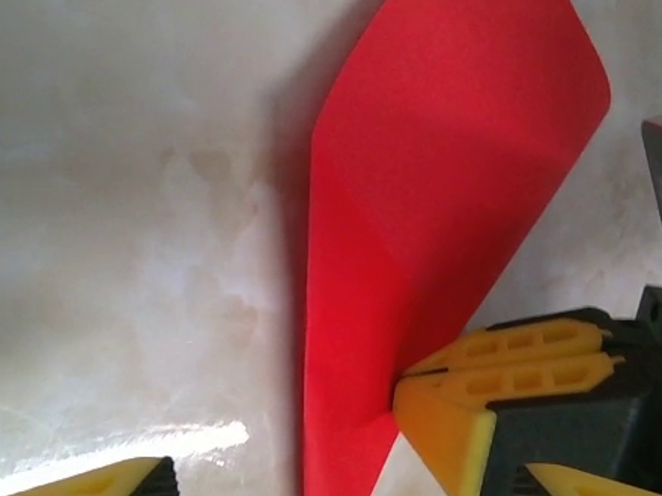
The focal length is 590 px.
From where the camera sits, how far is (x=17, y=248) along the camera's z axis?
0.359 feet

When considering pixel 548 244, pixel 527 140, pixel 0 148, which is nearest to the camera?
pixel 0 148

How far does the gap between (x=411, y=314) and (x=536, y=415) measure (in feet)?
0.164

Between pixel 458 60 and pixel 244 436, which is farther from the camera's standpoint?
pixel 458 60

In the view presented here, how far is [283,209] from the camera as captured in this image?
0.148 meters

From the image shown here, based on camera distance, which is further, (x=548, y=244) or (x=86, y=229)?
(x=548, y=244)

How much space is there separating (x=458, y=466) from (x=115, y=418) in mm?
89

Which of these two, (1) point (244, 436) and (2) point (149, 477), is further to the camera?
(1) point (244, 436)

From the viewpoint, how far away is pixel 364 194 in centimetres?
16.4

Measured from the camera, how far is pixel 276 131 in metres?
0.143

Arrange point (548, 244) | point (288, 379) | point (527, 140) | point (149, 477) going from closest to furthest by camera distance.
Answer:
1. point (149, 477)
2. point (288, 379)
3. point (527, 140)
4. point (548, 244)

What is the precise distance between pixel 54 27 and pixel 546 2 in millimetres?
158

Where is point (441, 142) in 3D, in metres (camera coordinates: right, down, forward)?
(0.033, -0.032, 0.178)

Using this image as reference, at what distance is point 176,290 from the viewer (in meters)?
0.132

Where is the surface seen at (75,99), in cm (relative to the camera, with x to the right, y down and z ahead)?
(-4.8, -2.8, 11.3)

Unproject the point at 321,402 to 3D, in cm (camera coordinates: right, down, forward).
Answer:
(-0.3, 4.2, 16.1)

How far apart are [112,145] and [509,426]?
0.375 ft

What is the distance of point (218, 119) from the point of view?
13.3 centimetres

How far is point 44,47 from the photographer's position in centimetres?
10.8

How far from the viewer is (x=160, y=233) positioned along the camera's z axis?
5.02 inches

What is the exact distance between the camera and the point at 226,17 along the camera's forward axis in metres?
0.130

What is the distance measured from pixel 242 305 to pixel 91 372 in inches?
1.49

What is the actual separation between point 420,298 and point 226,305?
6.8cm
